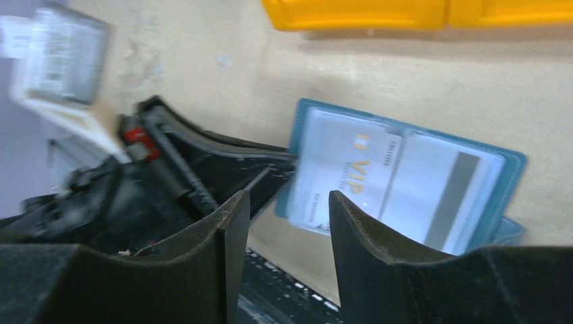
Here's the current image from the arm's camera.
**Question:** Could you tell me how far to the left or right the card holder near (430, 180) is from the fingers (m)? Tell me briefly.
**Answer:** Estimate: 0.096 m right.

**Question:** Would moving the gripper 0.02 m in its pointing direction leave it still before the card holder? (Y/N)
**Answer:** Y

